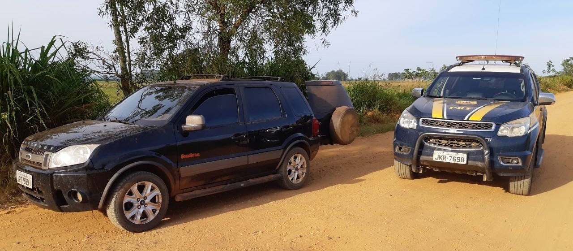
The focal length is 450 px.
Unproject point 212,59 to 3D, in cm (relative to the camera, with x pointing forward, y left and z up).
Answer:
(899, 147, 132)

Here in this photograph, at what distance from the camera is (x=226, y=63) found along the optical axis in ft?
29.9

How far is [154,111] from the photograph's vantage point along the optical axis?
546 cm

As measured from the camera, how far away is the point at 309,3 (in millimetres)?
10555

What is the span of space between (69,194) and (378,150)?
22.6 ft

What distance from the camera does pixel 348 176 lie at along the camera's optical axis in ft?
24.7

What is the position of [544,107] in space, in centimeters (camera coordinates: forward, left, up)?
(828, -475, 33)

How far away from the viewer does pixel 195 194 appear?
5219mm

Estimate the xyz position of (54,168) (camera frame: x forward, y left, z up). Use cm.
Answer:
(445, 229, -43)

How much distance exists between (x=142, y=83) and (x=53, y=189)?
450 cm

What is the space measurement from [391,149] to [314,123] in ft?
12.3

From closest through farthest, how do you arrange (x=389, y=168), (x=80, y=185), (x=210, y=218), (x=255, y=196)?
1. (x=80, y=185)
2. (x=210, y=218)
3. (x=255, y=196)
4. (x=389, y=168)

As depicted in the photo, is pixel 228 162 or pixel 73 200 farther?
pixel 228 162

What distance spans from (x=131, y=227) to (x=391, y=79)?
13853 mm

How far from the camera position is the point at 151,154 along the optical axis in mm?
4809

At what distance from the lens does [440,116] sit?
640 cm

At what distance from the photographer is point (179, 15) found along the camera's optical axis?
8.93m

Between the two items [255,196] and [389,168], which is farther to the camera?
[389,168]

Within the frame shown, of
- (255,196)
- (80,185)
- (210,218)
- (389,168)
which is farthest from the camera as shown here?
(389,168)

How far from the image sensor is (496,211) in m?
5.66

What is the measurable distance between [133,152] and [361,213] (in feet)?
9.01

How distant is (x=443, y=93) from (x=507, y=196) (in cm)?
207

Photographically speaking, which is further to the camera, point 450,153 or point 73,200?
point 450,153
